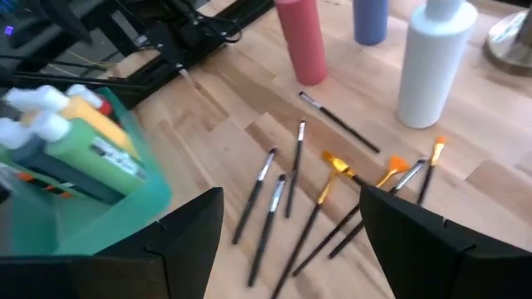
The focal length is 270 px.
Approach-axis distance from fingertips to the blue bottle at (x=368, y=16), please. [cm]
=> The blue bottle at (x=368, y=16): 33.2 cm.
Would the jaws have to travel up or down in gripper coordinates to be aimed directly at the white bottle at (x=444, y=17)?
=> The gripper should go up.
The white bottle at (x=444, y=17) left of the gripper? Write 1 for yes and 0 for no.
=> 0
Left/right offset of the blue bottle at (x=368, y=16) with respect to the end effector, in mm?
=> Just about 128 mm right.
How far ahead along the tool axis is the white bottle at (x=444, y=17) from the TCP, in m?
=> 0.143 m in the pointing direction.
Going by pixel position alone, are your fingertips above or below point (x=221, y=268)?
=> The fingertips appear above point (x=221, y=268) in the 2D image.
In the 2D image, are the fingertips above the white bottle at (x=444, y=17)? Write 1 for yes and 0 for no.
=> 0.
